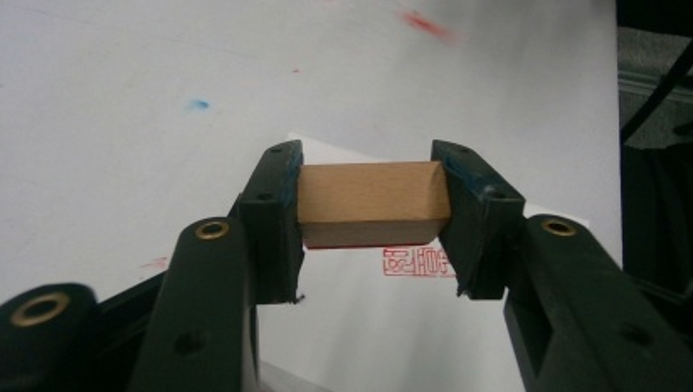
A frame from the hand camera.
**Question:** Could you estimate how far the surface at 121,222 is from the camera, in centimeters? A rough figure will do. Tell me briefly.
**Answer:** The range from the camera to the surface at 121,222 is 18 centimeters.

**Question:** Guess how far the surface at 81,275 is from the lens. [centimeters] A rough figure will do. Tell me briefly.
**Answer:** Along the camera's viewing axis, the surface at 81,275 is 16 centimeters out.

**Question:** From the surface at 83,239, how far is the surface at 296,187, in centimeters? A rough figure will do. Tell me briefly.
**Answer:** The surface at 83,239 and the surface at 296,187 are 15 centimeters apart.

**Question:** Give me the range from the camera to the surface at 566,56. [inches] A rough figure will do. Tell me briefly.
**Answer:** In camera coordinates, the surface at 566,56 has a depth of 9 inches.

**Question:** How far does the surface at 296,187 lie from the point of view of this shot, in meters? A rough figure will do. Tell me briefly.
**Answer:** The surface at 296,187 lies at roughly 0.08 meters from the camera.

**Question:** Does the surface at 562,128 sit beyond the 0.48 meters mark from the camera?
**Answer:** No.

